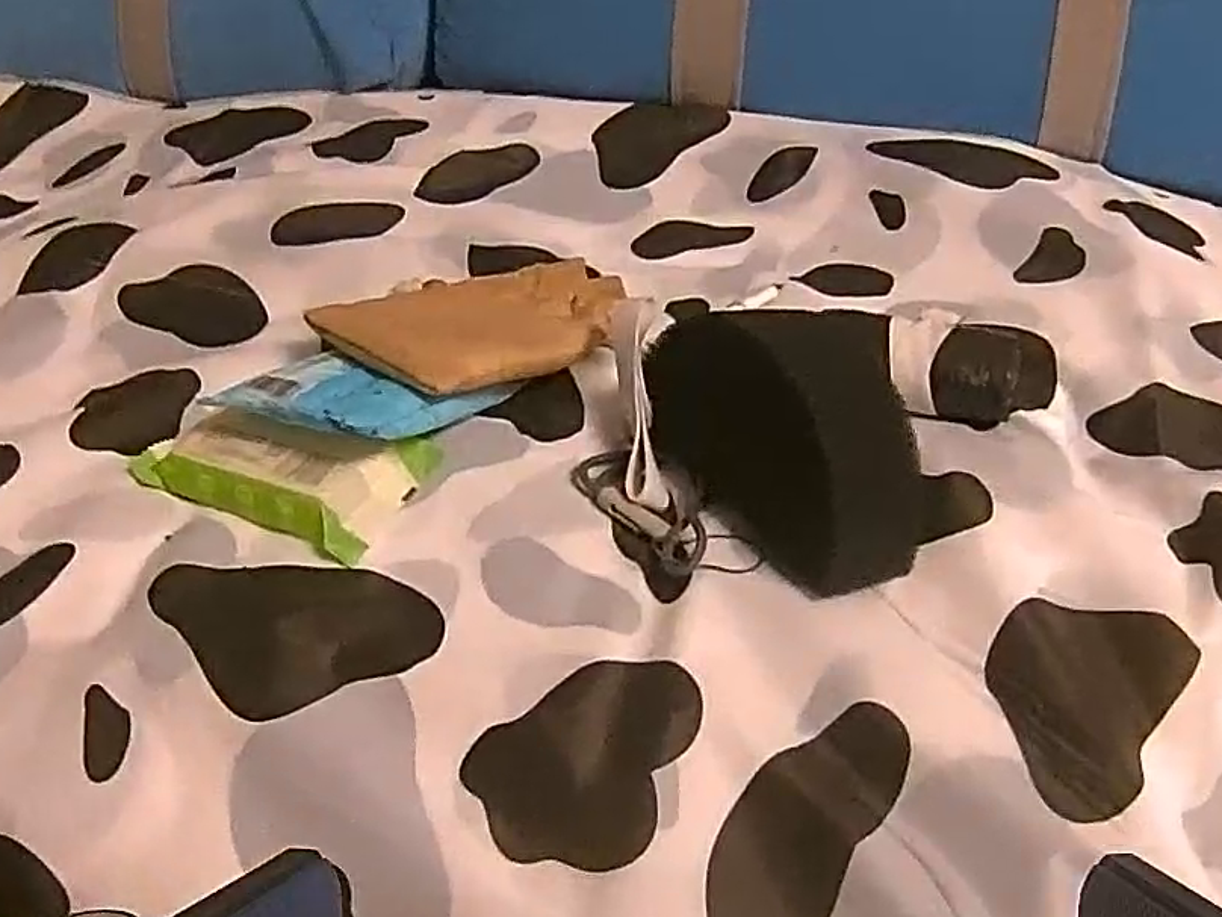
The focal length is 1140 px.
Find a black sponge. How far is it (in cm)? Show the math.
Pixel: (776, 407)
Endpoints: (755, 311), (818, 594)
Size in pixels = √((818 − 755)² + (594 − 311)²) = 290 px
True size ≈ 9.5 cm
Depth = focal length × true size / size in pixels = 1140 × 9.5 / 290 = 37.3 cm
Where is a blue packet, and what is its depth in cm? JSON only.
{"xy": [322, 394], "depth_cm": 39.0}
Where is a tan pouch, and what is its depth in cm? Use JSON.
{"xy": [516, 326], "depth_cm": 44.5}
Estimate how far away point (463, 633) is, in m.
0.36
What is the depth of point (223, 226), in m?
0.52
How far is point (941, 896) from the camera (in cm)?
29.6
